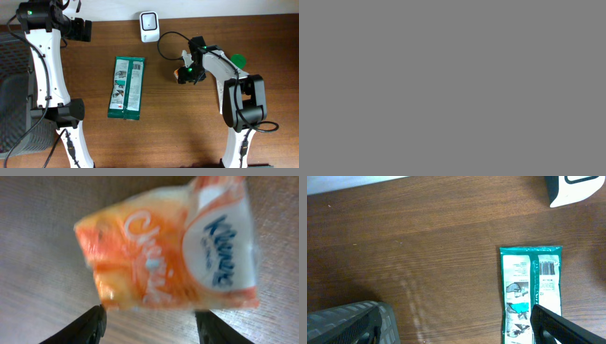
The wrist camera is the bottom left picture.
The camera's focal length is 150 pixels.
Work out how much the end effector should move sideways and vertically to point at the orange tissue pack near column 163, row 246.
right by 0.008m, up by 0.046m
